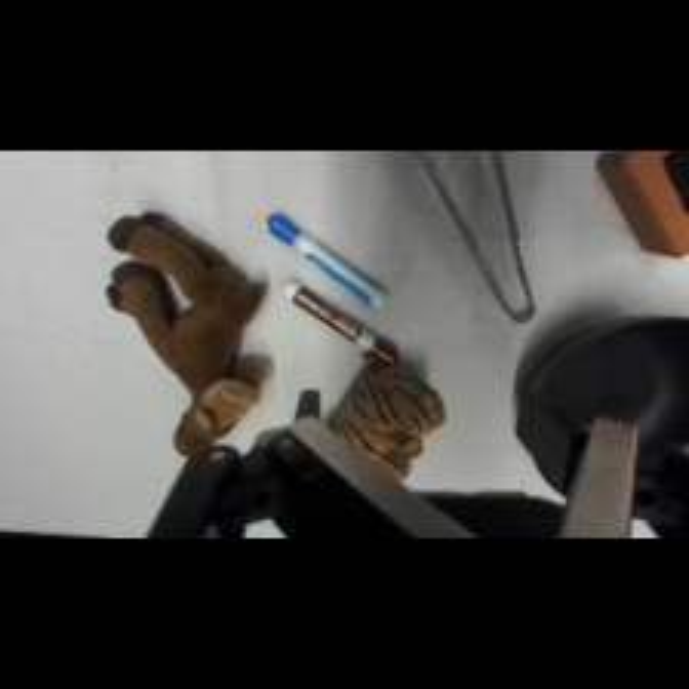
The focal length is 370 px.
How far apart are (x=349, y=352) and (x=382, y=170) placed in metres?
0.17

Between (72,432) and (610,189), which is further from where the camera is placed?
(72,432)

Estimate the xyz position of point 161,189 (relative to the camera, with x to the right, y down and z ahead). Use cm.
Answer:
(-16.5, -14.4, 33.3)

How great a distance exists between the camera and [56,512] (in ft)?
1.61

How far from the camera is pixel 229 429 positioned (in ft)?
1.21

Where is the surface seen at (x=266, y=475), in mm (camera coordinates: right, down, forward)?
(-21, 34, 99)

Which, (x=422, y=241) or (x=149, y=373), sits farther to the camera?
(x=149, y=373)

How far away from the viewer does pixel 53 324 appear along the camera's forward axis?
392mm

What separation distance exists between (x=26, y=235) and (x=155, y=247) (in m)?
0.16

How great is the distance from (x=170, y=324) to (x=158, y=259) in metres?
0.06

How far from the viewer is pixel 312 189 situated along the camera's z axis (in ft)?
1.05

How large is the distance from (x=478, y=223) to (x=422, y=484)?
0.28 m

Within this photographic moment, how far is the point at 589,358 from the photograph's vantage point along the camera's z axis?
0.34m

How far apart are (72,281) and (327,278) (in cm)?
25.8

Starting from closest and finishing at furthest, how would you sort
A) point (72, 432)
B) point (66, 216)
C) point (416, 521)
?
point (416, 521) → point (66, 216) → point (72, 432)

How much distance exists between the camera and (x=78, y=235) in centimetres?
35.5

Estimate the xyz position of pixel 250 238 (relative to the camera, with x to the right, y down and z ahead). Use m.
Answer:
(-0.087, -0.102, 0.341)

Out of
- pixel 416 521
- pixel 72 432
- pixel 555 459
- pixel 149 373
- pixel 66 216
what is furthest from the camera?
pixel 72 432

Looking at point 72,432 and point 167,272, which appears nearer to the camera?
point 167,272

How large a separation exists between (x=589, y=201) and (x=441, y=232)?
119 mm

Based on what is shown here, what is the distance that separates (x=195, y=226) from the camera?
1.122 feet

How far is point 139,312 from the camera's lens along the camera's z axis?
1.090 ft

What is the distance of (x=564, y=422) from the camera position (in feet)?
0.39
